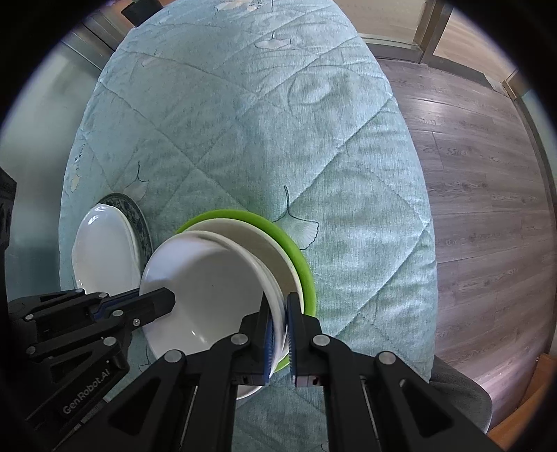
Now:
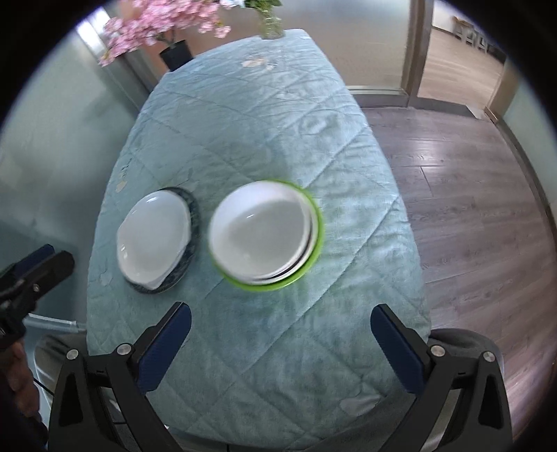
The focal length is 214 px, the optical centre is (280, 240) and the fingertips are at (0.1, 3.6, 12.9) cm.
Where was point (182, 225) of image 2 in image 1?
[130, 257]
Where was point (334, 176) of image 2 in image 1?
[340, 184]
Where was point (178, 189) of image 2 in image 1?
[124, 197]
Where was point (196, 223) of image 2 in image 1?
[147, 250]
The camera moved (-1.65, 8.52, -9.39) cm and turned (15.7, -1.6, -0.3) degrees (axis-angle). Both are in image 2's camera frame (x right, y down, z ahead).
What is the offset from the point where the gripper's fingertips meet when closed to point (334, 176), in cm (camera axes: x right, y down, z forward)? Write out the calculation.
In image 1: (340, 184)
Lens distortion: small
Without the rotation = (340, 184) rotated by (-15.7, 1.6, 0.3) degrees = (345, 244)
Disparity in y = 244 - 176 = 68 px
Pixels from centre = 244 - 240 = 4 px
Depth = (focal length · move down - pixels from centre · move ahead) / disparity = (214 · 8.52 - 4 · (-9.39)) / 68 = (1823.28 - (-37.56)) / 68 = 1860.84 / 68 = 27.4 cm
Right of the camera ≈ 7.3 cm
Down from the camera ≈ -8.6 cm
From the fingertips = (right, down, depth) - fingertips = (7.3, -8.6, 27.4) - (0.1, 3.6, 12.9) = (7.2, -12.2, 14.5) cm
Would closing now pinch that exact spot? no
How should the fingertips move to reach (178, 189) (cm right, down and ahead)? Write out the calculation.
In image 1: (124, 197)
Lens distortion: large, but it mostly cancels out here
Without the rotation = (124, 197) rotated by (-15.7, 1.6, 0.3) degrees = (136, 256)
Disparity in y = 256 - 189 = 67 px
Pixels from centre = 256 - 240 = 16 px
Depth = (focal length · move down - pixels from centre · move ahead) / disparity = (214 · 8.52 - 16 · (-9.39)) / 67 = (1823.28 - (-150.24)) / 67 = 1973.52 / 67 = 29.5 cm
Right of the camera ≈ -15.6 cm
Down from the camera ≈ -7.8 cm
From the fingertips = (right, down, depth) - fingertips = (-15.6, -7.8, 29.5) - (0.1, 3.6, 12.9) = (-15.7, -11.4, 16.6) cm
Would closing now pinch that exact spot? no
